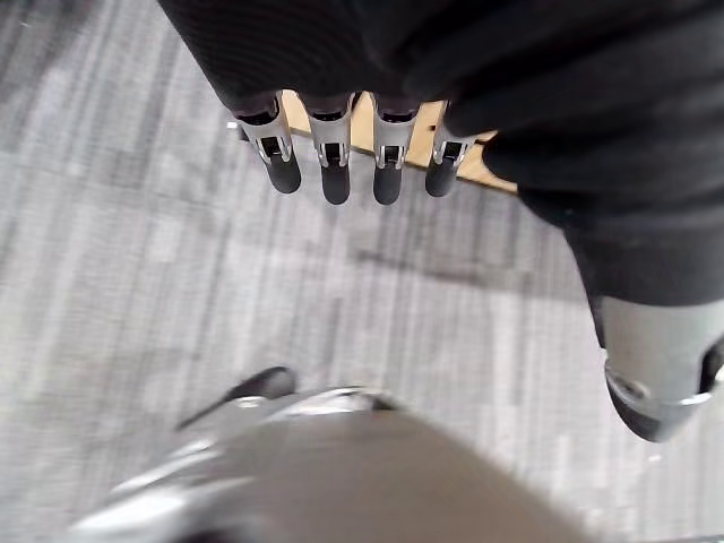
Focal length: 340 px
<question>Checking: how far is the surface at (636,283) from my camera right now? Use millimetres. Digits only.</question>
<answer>91</answer>
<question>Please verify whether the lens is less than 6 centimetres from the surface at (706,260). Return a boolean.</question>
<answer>false</answer>
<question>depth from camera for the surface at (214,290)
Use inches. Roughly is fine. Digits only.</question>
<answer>21</answer>
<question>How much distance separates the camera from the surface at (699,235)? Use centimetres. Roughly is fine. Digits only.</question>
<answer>7</answer>
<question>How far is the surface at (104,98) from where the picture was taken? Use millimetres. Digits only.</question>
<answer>518</answer>
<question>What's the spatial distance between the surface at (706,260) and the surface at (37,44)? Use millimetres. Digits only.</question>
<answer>798</answer>
